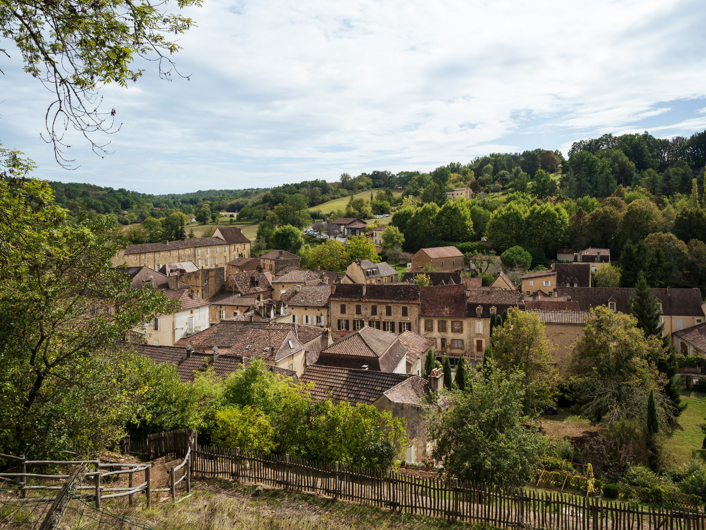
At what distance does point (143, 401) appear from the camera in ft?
50.2

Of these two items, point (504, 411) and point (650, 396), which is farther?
point (650, 396)

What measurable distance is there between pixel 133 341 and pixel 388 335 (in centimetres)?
2065

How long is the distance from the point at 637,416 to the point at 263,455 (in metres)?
26.2

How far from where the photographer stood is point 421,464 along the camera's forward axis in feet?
60.9

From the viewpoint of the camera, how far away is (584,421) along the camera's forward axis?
33337mm

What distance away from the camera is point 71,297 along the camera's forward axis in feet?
42.8

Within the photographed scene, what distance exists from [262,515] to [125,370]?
5802 millimetres

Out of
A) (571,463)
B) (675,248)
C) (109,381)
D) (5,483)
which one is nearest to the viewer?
(5,483)

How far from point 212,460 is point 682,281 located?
238 ft

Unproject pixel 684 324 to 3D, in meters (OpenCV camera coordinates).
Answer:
(36.47, 6.50, 49.51)

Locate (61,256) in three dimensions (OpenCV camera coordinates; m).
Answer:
(-6.90, -0.19, 10.75)

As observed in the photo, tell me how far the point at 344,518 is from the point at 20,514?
7414mm

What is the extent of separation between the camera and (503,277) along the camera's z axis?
2428 inches

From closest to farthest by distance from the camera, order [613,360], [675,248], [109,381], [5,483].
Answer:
[5,483] → [109,381] → [613,360] → [675,248]

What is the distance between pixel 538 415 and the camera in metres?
27.8

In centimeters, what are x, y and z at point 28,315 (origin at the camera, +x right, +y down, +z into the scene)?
(-817, 128, 1141)

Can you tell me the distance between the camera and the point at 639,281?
43778 millimetres

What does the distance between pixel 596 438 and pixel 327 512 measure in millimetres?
22838

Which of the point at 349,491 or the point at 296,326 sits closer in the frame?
the point at 349,491

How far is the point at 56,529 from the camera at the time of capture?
7.94 m

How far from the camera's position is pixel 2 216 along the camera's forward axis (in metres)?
8.55

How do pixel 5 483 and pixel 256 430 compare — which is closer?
pixel 5 483
